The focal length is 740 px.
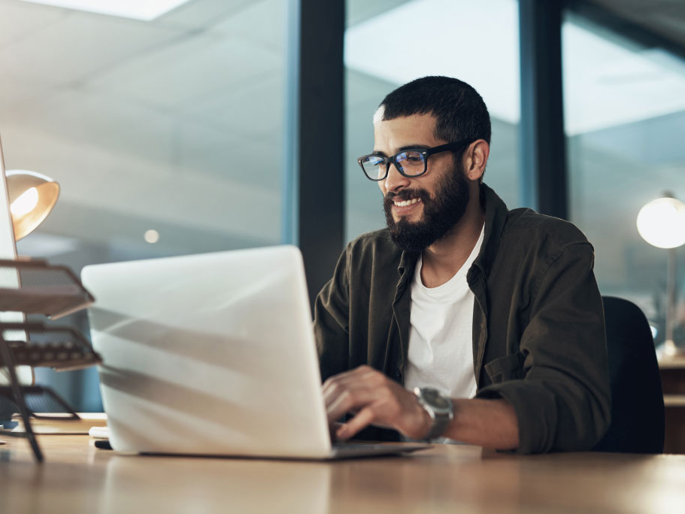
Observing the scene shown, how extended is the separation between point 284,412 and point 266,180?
189cm

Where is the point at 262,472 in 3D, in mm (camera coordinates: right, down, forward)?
(-75, 203, 696)

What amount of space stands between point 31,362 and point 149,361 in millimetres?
147

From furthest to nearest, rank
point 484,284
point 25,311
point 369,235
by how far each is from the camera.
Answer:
point 369,235, point 484,284, point 25,311

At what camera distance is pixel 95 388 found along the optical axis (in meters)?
2.15

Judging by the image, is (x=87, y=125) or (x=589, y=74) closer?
(x=87, y=125)

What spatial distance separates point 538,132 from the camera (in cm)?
376

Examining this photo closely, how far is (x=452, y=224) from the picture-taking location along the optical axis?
1601 mm

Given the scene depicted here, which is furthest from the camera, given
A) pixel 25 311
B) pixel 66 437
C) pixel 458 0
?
pixel 458 0

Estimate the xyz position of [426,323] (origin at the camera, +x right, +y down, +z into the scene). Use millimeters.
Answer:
(174, 138, 1534)

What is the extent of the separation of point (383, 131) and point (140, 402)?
2.99ft

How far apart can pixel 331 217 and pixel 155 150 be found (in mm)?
665

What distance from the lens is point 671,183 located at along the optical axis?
391 centimetres

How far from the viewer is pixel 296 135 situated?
2.59 metres

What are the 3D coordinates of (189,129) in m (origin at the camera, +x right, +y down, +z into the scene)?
(-0.50, -0.41, 2.42)

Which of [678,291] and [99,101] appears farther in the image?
[678,291]

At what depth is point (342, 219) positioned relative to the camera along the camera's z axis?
105 inches

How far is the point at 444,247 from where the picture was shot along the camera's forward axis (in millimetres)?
1623

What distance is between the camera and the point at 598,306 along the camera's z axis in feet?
4.03

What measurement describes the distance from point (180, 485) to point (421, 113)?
3.67 feet

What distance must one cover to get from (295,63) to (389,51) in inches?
21.3

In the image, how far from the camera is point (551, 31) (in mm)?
3902

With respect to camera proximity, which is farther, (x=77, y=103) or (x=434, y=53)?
(x=434, y=53)
